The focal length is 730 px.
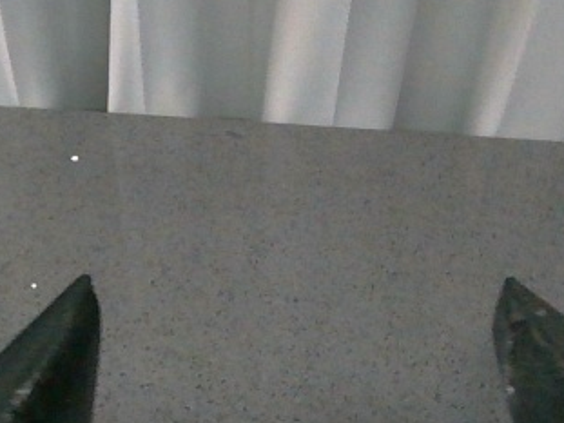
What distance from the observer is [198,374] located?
1.416 feet

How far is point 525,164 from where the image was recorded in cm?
65.4

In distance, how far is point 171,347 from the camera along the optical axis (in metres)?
0.447

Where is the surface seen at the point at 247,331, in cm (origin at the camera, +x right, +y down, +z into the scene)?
(-2.2, 7.5, 46.3)

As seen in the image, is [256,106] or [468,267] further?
[256,106]

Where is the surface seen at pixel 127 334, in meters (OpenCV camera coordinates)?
(-0.096, 0.076, 0.451)

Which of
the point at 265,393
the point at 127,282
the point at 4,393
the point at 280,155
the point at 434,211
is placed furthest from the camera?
the point at 280,155

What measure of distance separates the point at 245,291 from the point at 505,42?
0.324 meters

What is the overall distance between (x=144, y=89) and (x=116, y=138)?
2.17 inches

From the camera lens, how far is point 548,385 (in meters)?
0.088

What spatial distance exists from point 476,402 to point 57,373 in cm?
39.1

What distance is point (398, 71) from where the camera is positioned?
645 mm

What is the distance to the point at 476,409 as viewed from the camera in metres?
0.429

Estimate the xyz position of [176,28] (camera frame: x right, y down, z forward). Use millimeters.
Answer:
(-92, -160, 617)

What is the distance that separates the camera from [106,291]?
480mm

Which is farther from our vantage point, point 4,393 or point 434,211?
point 434,211

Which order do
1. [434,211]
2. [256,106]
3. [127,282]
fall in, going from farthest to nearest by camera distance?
[256,106], [434,211], [127,282]

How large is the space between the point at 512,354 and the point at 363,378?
353mm

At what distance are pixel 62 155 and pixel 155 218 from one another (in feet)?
0.400

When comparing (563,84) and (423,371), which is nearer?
(423,371)

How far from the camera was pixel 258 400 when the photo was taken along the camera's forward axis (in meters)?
0.421

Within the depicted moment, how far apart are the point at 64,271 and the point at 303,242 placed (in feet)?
0.567

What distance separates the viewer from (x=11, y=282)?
0.477m
